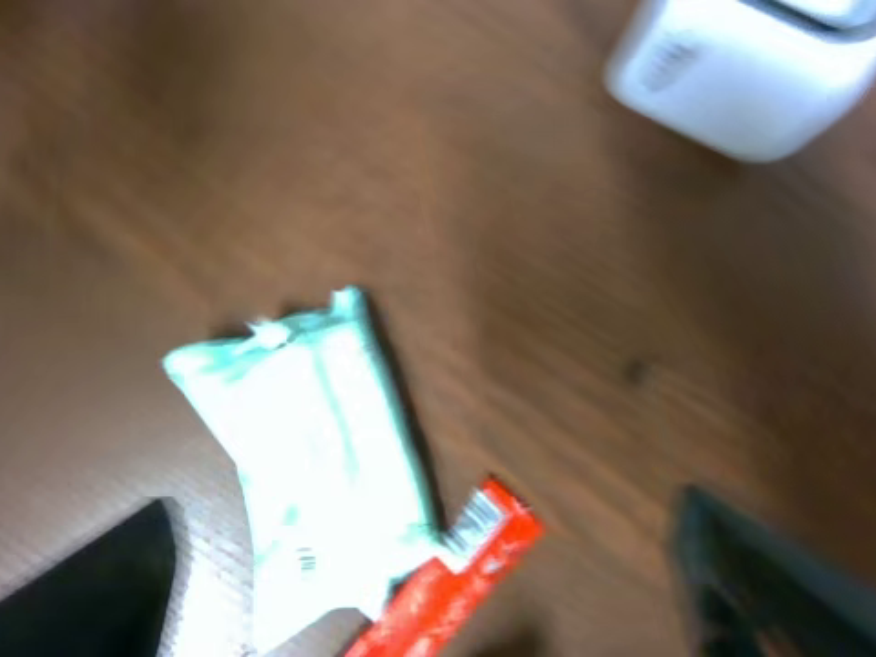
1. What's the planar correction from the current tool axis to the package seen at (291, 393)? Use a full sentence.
In gripper coordinates, pointing the fingers straight at the package seen at (291, 393) calls for a shift of 5.0 cm to the left and 5.3 cm down.
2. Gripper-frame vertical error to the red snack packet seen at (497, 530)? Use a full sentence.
The TCP, moving up or down in the gripper's own frame to center on the red snack packet seen at (497, 530), needs to go 11.8 cm down.
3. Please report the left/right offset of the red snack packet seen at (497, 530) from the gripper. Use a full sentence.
The side offset from the fingertips to the red snack packet seen at (497, 530) works out to 3.7 cm to the right.
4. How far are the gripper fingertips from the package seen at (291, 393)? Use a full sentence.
The package seen at (291, 393) is located 15.3 cm from the end effector's fingertips.
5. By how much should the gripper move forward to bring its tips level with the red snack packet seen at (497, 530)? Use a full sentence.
In the gripper's forward direction, the gap from the tips to the red snack packet seen at (497, 530) measures 12.7 cm.
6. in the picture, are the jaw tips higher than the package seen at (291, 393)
No.
